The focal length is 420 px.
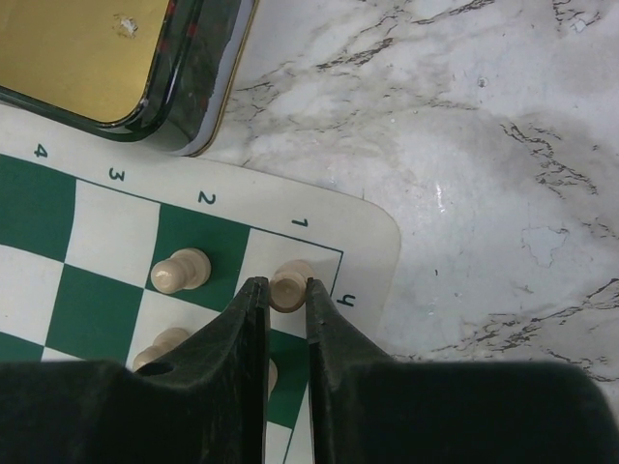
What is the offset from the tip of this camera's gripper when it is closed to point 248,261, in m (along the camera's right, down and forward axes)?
(-0.017, -0.008, 0.017)

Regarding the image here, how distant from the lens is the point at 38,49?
0.559 feet

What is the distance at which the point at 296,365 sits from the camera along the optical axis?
166mm

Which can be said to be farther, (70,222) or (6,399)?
(70,222)

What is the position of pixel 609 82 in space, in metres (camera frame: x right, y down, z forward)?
(0.111, -0.055, 0.155)

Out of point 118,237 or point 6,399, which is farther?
point 118,237

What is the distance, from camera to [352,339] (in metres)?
0.090

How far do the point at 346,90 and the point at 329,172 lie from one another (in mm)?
32

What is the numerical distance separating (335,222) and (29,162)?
0.129 m

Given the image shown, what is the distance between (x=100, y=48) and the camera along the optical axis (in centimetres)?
16.8

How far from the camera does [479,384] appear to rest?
0.033m

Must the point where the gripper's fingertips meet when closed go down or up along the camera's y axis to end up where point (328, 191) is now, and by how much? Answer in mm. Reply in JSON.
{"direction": "up", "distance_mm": 35}

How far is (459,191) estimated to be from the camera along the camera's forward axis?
0.527 ft

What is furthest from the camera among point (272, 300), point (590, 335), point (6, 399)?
point (590, 335)

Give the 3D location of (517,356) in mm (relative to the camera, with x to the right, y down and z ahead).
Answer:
(80, 48, 160)

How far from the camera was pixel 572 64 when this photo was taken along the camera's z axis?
156 millimetres

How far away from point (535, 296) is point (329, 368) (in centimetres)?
12.1

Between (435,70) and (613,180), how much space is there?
0.254 feet

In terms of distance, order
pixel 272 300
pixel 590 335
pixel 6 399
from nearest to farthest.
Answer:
pixel 6 399 < pixel 272 300 < pixel 590 335

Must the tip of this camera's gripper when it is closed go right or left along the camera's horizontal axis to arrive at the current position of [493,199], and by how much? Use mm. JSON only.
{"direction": "right", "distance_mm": 77}

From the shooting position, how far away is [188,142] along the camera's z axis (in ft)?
0.513

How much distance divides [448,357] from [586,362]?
5.1cm

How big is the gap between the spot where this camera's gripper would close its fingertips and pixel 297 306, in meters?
0.012

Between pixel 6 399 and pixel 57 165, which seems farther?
pixel 57 165

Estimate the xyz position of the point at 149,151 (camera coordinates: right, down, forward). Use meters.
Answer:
(-0.064, -0.032, 0.167)

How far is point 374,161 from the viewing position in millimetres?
163

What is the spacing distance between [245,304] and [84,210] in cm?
9.9
